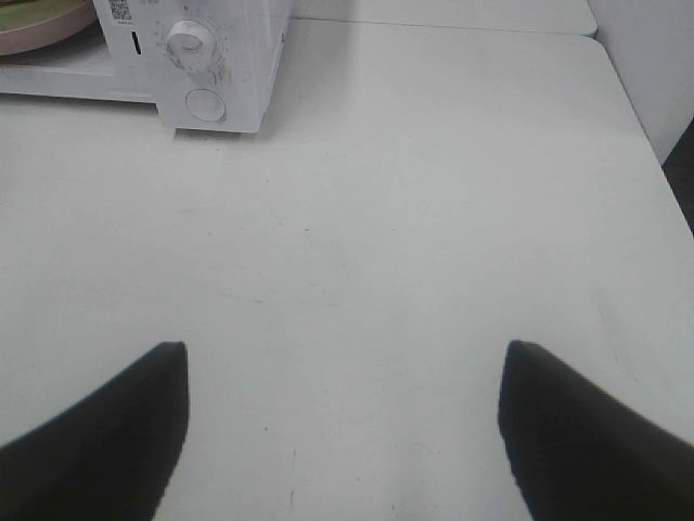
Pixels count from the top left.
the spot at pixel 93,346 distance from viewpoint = 38.9 cm
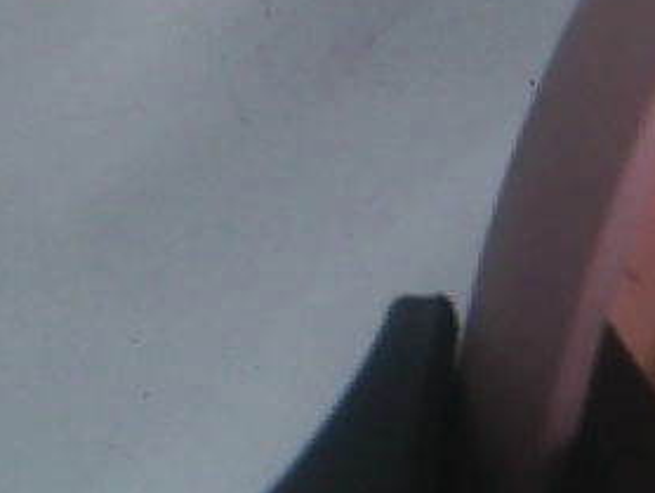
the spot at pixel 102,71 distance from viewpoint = 27.0 cm
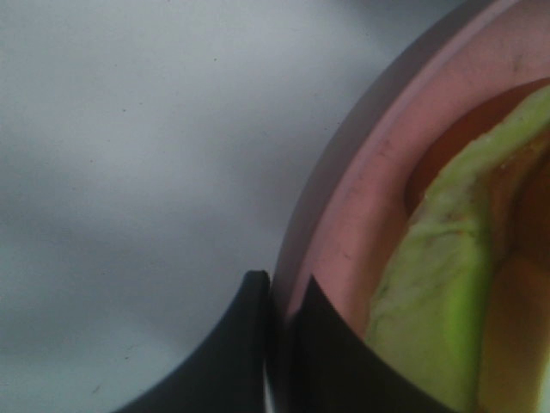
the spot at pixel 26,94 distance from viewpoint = 17.8 cm
